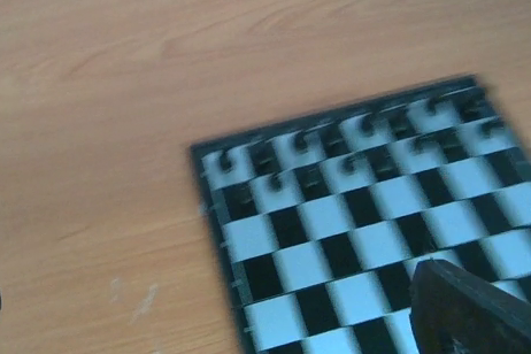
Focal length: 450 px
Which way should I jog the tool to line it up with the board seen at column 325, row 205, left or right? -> right
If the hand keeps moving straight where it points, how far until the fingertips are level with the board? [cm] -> 23.4
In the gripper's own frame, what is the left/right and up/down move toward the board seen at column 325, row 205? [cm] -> 10.0 right; 14.1 down
